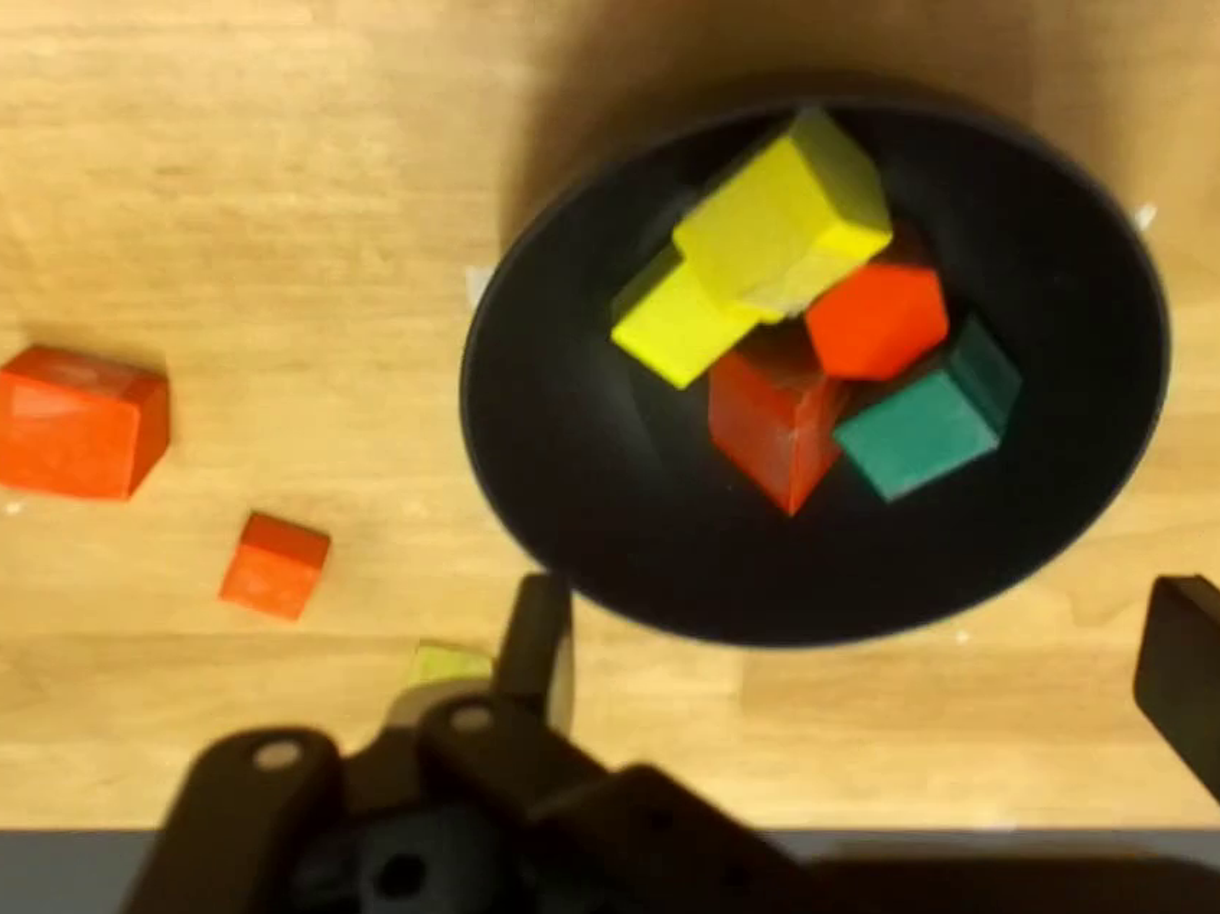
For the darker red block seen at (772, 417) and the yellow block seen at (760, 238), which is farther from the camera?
The darker red block is further away.
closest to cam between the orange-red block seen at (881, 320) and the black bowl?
Going with the orange-red block.
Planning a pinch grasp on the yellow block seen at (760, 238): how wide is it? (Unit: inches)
Looks like 2 inches.
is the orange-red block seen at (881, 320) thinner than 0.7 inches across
no
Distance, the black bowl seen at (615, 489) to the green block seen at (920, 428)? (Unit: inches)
Around 4 inches.
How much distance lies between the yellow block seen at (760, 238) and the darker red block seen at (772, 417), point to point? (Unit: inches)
roughly 2 inches
